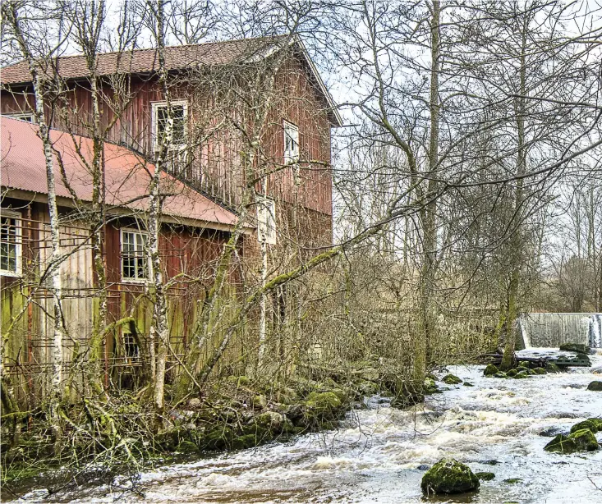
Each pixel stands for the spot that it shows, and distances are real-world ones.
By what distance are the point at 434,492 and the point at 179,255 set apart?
24.2 feet

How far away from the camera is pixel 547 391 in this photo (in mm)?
16719

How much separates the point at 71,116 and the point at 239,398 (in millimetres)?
10001

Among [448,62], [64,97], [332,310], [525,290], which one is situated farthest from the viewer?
[525,290]

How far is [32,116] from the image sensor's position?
17.3m

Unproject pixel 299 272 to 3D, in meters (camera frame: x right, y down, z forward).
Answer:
(-0.03, 0.36, 11.80)

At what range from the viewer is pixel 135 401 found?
10.9 m

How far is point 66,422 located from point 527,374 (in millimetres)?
14394

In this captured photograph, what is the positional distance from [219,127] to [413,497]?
6823mm

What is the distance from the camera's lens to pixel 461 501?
8398 mm

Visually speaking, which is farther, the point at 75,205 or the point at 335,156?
the point at 335,156

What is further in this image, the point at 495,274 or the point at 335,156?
the point at 495,274

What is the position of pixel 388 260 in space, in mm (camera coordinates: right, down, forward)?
(1796, 178, 13656)

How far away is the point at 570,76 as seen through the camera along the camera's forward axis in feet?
19.0

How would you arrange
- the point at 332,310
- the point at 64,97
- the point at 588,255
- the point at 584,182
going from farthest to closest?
the point at 588,255 → the point at 332,310 → the point at 64,97 → the point at 584,182

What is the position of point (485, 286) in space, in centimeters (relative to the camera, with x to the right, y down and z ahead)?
(492, 93, 1764)

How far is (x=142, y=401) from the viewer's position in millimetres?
10930

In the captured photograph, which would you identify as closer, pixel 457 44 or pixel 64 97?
pixel 457 44

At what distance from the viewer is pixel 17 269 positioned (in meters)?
10.9

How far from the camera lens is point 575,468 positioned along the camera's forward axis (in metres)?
9.65

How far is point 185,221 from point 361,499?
750cm

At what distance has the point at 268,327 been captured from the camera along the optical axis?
43.3 ft

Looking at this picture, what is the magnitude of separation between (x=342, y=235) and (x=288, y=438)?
209 inches
